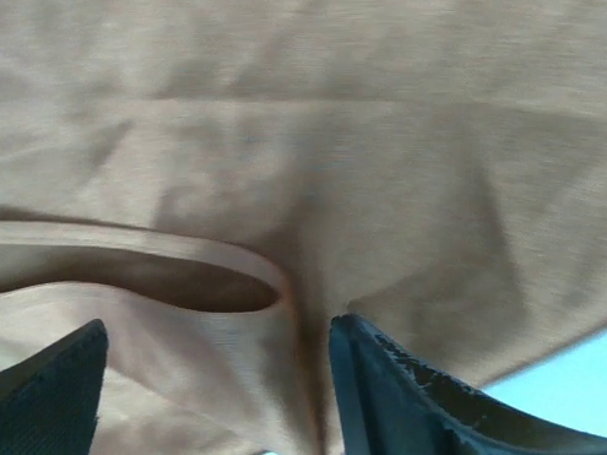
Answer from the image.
Compare the depth of the spot at (110, 345) and the spot at (97, 435); which is closer to the camera?
Answer: spot at (110, 345)
From where this photo was taken, how far away is the spot at (605, 45)? [centimeters] Round it. Digits only.
Answer: 11
What is the direct line distance between the spot at (97, 435) and the spot at (351, 272)? [centimeters] Round it. Digits only.
Answer: 13
